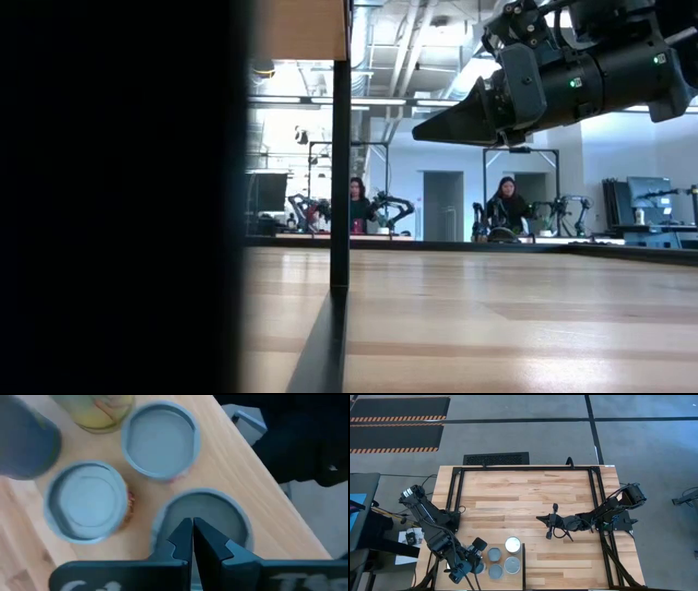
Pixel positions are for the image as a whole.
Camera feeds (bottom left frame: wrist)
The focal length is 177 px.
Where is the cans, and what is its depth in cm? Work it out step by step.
Pixel: (160, 441)
Edges: (121, 440), (199, 440)
Apparent size = 199 - 121 = 78 px
Real size ≈ 6.2 cm
Distance = focal length · real size / apparent size = 177 · 6.2 / 78 = 14.1 cm
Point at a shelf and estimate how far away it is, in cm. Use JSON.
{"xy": [234, 471], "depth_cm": 16.7}
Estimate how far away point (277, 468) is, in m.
0.500
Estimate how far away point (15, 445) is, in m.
0.125
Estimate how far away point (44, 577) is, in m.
0.294
